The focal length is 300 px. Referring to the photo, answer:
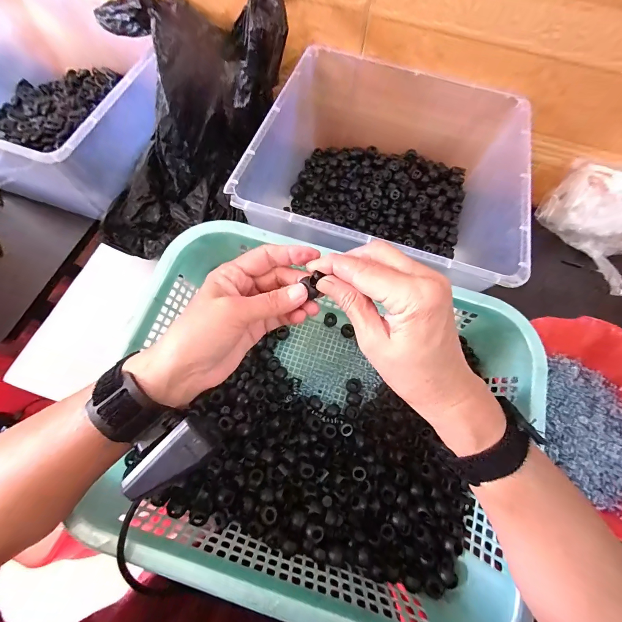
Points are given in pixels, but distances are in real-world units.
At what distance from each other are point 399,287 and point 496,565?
0.26m

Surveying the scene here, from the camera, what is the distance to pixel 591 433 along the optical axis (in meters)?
0.34

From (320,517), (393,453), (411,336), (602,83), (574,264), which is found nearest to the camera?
(411,336)

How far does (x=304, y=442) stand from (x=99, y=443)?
7.23 inches

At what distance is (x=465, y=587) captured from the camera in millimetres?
260

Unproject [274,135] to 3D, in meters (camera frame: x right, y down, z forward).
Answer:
(-0.043, -0.209, 0.356)

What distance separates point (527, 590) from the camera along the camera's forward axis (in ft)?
0.68

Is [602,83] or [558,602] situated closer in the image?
[558,602]

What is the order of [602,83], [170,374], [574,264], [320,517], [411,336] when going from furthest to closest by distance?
[574,264]
[602,83]
[320,517]
[170,374]
[411,336]

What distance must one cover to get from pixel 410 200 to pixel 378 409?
1.008 ft

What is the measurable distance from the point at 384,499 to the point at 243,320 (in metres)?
0.23

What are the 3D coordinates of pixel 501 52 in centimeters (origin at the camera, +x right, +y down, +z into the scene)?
(22.3, -30.2, 35.0)

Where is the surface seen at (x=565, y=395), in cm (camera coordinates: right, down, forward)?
(31.2, 10.3, 36.5)

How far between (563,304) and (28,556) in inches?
38.03

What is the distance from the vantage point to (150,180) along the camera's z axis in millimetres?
399

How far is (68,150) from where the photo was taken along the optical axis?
323mm

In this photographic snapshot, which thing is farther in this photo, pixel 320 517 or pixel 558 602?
pixel 320 517

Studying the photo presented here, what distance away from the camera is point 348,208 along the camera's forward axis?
45.3cm

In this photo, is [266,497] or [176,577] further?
[266,497]

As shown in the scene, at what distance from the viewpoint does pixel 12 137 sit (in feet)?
1.45

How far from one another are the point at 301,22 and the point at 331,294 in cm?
39.6

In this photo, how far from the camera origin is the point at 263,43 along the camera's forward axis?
1.137ft

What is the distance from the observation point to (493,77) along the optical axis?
1.229ft
